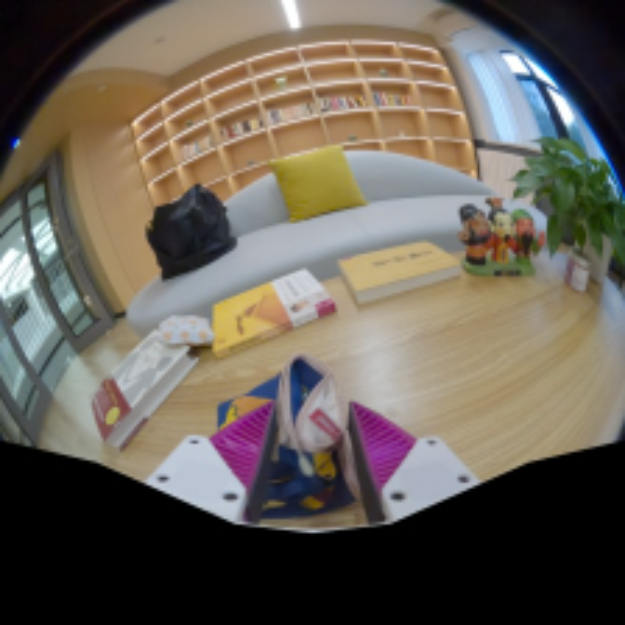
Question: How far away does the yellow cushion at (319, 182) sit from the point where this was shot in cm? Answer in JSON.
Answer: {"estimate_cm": 109.4}

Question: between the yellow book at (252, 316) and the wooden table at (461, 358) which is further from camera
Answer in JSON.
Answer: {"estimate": "yellow book"}

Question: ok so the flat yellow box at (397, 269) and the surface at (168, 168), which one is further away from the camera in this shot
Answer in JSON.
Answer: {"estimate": "surface at (168, 168)"}

